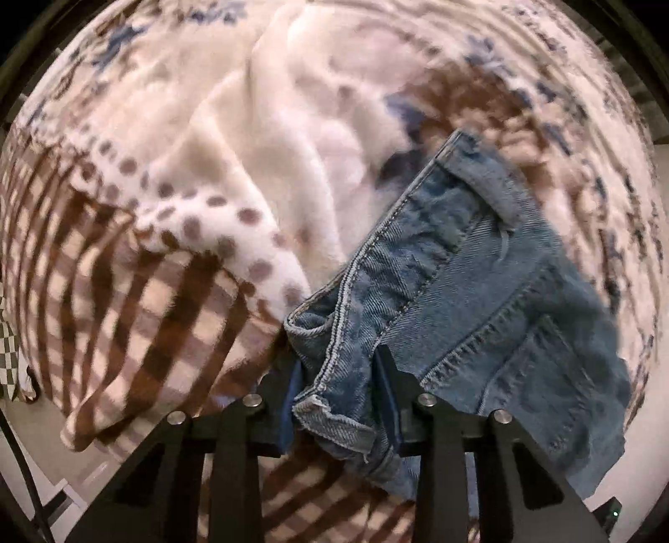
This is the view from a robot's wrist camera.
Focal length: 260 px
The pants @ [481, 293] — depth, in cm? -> 11.8 cm
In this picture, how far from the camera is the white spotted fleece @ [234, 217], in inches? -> 4.2 in
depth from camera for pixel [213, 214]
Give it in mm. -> 104 mm
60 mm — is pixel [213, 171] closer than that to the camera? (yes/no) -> no
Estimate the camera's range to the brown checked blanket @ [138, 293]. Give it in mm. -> 96 mm
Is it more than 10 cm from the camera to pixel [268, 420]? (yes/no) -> no
